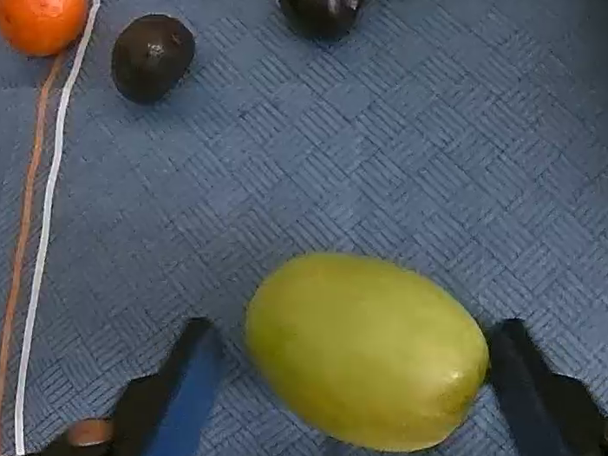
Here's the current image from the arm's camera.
> narrower than 0.1 meters, the large green oval fruit? (yes/no)
Yes.
> Give me the depth of the large green oval fruit. Answer in m. A rough figure will do. Number only.
0.10
